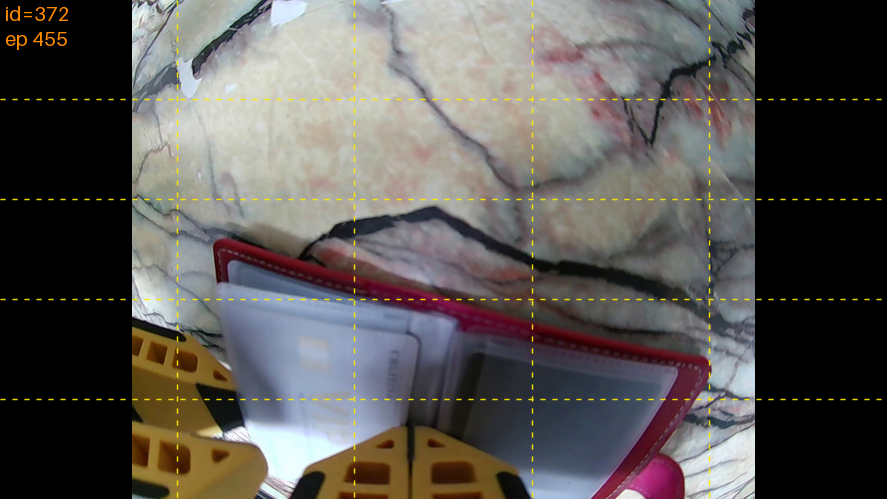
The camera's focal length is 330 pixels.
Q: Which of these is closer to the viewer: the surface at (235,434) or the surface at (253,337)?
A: the surface at (253,337)
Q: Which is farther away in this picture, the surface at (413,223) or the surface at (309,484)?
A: the surface at (413,223)
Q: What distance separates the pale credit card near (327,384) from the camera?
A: 8.4 centimetres
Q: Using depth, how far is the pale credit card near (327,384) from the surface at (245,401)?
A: 3.6 centimetres
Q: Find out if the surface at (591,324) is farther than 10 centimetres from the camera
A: no
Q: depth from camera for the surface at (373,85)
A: 7.1 centimetres
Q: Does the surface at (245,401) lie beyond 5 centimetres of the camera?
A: yes
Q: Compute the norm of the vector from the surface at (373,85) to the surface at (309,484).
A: 9.2 centimetres
